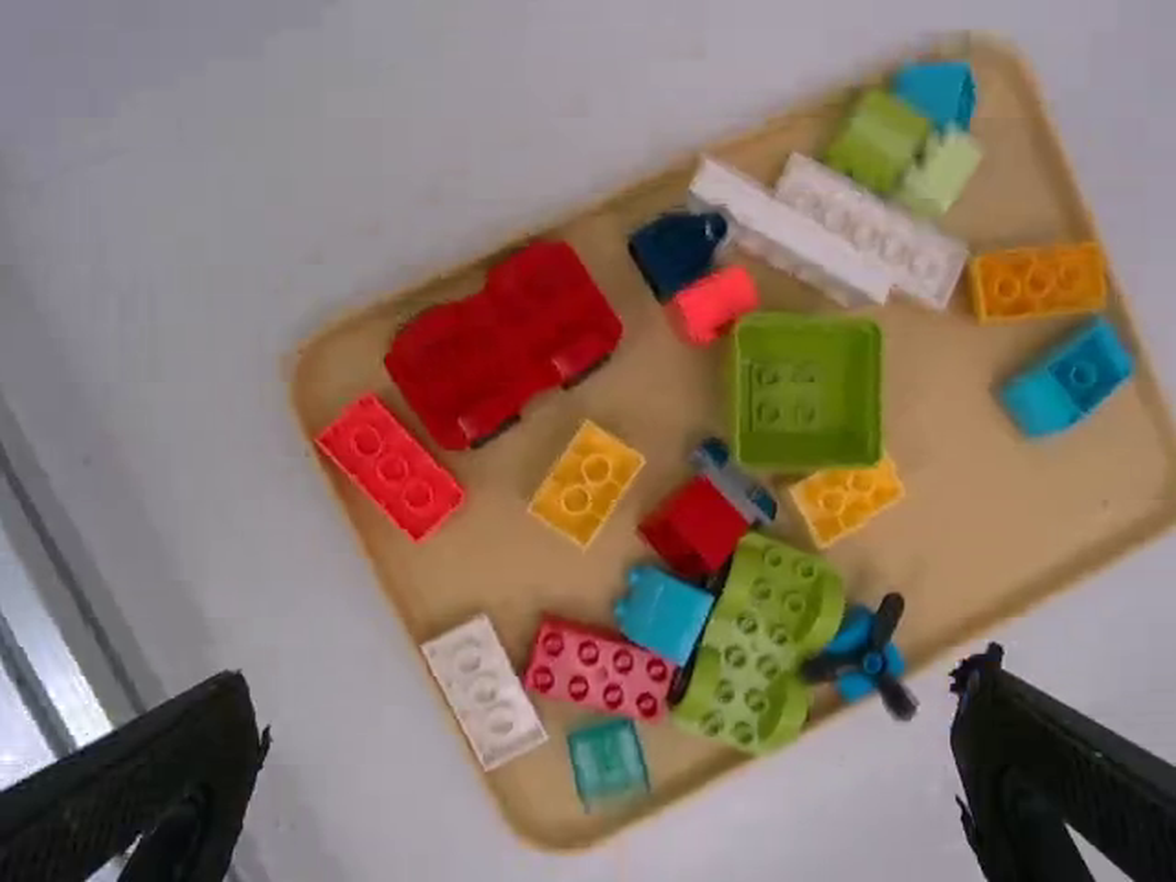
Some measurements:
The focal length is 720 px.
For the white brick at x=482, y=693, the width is 33 mm.
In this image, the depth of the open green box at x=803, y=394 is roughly 321 mm.
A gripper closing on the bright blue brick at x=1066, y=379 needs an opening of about 36 mm.
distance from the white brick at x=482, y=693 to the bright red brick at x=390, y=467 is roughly 108 mm
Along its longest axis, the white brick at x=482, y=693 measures 64 mm.
